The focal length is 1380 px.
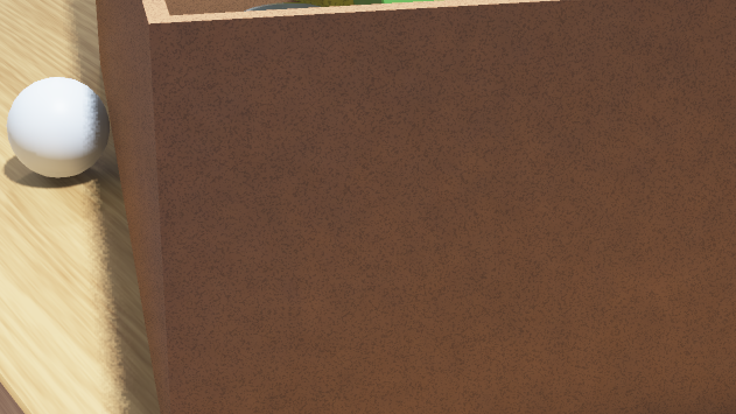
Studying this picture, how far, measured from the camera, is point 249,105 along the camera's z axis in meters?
0.537

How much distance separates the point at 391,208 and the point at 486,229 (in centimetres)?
4.5

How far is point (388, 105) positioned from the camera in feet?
1.808

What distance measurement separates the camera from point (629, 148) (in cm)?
58.5

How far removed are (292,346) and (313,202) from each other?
0.068 meters

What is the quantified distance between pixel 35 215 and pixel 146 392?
226mm

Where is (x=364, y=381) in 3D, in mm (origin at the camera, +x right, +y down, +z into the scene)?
(-2, 77, 604)

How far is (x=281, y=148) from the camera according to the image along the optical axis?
54.8 cm

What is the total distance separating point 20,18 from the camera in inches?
48.96

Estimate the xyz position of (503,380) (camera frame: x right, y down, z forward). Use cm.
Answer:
(6.1, 7.8, 62.1)

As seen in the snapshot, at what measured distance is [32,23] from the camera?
1.228 m

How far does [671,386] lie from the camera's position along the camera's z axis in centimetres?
64.5

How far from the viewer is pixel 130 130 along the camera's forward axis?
0.729 m

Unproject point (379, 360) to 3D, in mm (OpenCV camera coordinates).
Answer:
(5, 67, 601)

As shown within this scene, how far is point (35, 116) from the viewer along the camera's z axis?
2.902ft
